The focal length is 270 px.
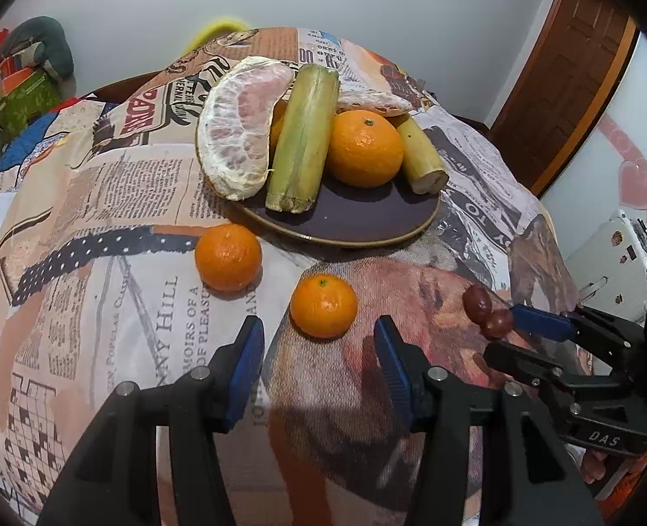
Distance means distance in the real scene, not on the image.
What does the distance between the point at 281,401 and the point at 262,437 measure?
0.020 m

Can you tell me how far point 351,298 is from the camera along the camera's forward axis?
132 mm

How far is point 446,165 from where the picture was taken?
0.262 m

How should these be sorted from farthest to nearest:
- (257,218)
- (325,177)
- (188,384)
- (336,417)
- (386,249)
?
1. (325,177)
2. (386,249)
3. (257,218)
4. (336,417)
5. (188,384)

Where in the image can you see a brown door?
[568, 73]

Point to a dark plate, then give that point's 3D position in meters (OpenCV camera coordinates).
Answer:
(354, 221), at (0.022, -0.030, 0.190)

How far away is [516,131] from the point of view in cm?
150.6

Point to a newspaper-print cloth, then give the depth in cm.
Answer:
(116, 218), 14.3 cm

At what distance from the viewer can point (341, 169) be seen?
0.608 ft

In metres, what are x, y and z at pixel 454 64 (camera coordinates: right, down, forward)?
(0.918, -1.359, 1.298)

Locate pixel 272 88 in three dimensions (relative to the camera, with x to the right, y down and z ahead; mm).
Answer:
(-35, -120, 154)

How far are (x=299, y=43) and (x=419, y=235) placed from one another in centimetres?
51.6

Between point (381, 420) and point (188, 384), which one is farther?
point (381, 420)

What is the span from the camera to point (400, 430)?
4.37 inches

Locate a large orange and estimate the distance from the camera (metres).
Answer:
(365, 147), 0.173 metres

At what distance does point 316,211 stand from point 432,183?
0.321 feet

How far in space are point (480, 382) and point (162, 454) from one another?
0.575 feet

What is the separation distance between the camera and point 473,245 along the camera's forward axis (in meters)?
0.200

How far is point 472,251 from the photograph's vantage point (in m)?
0.195

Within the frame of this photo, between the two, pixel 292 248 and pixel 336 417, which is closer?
pixel 336 417

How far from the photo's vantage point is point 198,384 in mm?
69
